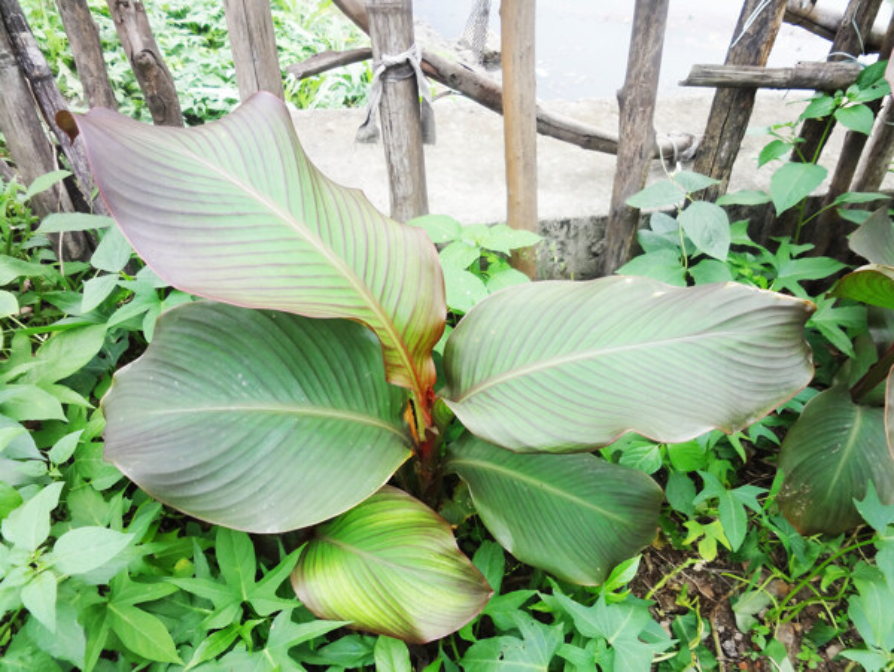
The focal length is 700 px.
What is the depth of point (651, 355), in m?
0.80
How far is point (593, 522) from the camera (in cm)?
89.3
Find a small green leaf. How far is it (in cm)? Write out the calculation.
Position in the image: (88, 549)
Opposite edges: (54, 558), (131, 535)
Size in pixels = √((131 − 54)² + (558 − 535)²) = 80 px
Physical size ≈ 7.6 cm
Distance = focal length × physical size ÷ size in pixels = 700 × 7.6 ÷ 80 = 66.5 cm
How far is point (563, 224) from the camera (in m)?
1.40
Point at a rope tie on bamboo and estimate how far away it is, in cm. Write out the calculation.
Position in the image: (377, 91)
Opposite edges: (373, 142), (416, 45)
Size in pixels = √((416 − 373)² + (142 − 45)²) = 106 px
Physical size ≈ 15.9 cm
Distance = focal length × physical size ÷ size in pixels = 700 × 15.9 ÷ 106 = 105.0 cm
